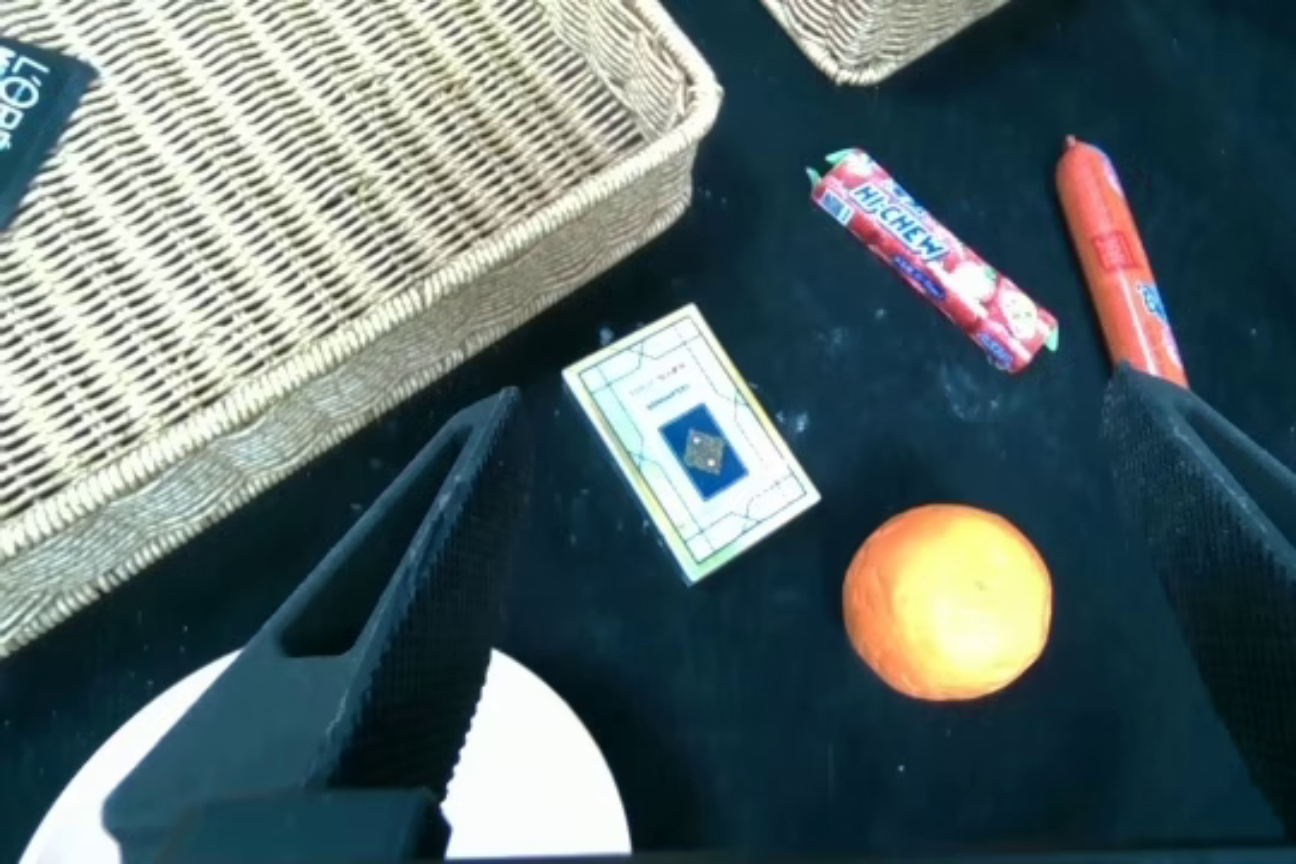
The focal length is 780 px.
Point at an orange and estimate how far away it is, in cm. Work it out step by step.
Pixel: (946, 586)
Edge pixels: (843, 602), (1050, 602)
Size in pixels = 1050 − 843 = 207 px
Physical size ≈ 7.1 cm
Distance = focal length × physical size / size in pixels = 780 × 7.1 / 207 = 26.8 cm
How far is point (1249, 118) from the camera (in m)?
0.44
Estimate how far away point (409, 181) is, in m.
0.31
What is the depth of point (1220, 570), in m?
0.09
